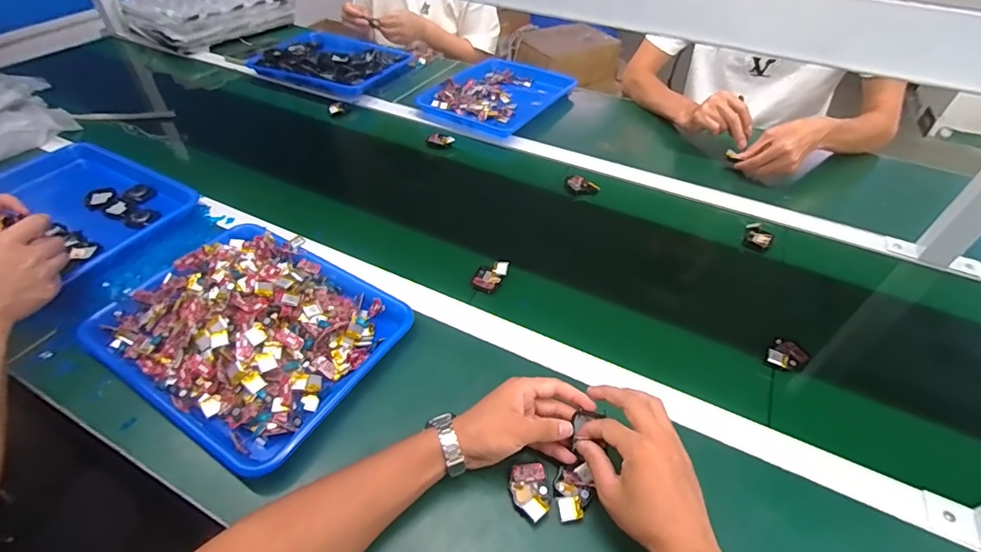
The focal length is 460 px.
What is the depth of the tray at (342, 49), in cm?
113.4
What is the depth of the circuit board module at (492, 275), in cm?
65.5
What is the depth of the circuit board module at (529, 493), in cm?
44.9
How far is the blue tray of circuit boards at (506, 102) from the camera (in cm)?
105.6
